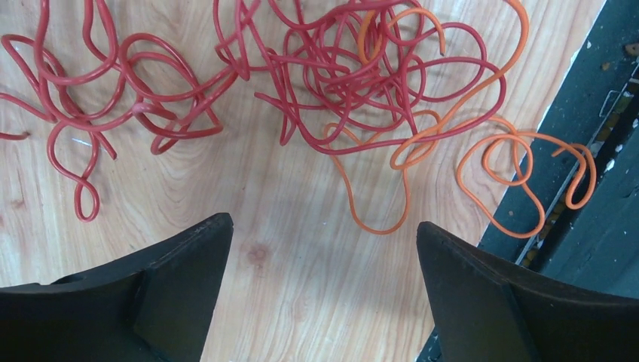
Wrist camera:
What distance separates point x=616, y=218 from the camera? roughly 0.164 m
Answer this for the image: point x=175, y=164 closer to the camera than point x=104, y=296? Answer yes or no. no
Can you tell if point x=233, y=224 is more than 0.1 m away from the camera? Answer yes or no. yes
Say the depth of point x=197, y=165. roughly 0.169 m
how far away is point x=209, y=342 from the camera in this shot roughly 0.219 m
